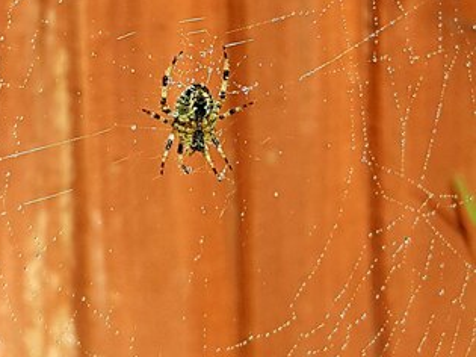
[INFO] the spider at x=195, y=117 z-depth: 37 cm
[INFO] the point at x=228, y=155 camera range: 33 cm
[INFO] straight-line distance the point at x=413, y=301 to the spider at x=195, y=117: 7 cm
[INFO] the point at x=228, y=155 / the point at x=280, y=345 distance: 4 cm
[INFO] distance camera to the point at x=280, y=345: 33 cm
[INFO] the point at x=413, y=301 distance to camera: 34 cm
